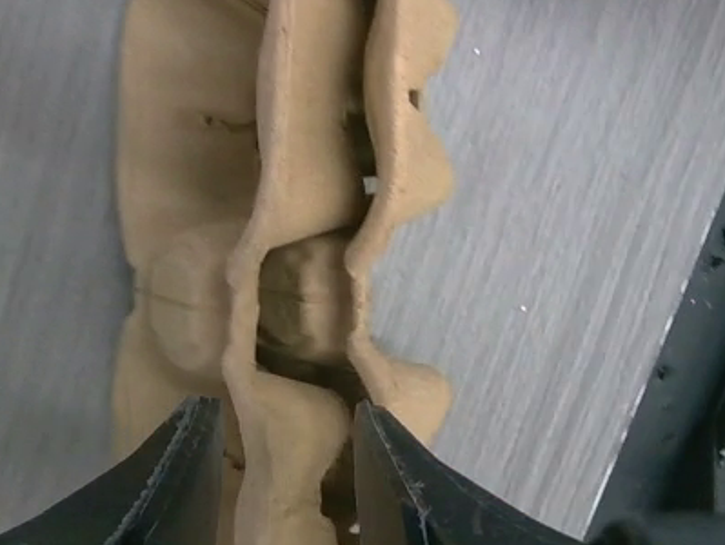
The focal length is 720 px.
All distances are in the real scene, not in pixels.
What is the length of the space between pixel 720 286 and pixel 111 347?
0.24 metres

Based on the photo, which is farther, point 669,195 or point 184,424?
point 669,195

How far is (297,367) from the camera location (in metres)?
0.19

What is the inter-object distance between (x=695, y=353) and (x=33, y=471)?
0.26 m

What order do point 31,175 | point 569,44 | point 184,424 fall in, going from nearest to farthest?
point 184,424 → point 31,175 → point 569,44

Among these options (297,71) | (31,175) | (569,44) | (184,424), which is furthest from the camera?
(569,44)

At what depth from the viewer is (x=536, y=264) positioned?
0.27 meters

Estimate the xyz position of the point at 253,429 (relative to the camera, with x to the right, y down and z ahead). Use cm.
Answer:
(-2.6, 3.7, 16.4)

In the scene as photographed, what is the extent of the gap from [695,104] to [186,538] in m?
0.25

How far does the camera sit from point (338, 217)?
0.18m

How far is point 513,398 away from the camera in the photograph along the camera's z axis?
27.3cm

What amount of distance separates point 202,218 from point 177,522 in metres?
0.14

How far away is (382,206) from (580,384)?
0.14 m

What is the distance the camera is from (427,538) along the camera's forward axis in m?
0.08

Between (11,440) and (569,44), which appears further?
(569,44)

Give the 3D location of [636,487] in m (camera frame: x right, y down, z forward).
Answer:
(0.115, 0.091, 0.302)

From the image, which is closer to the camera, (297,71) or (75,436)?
(297,71)

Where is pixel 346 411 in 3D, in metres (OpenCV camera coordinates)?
(-0.005, 0.038, 0.194)

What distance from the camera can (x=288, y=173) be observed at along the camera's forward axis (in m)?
0.16

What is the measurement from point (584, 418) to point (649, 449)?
0.05 meters

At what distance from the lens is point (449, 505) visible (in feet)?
0.29

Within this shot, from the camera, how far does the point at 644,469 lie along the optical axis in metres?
0.30

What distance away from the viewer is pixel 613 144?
272mm
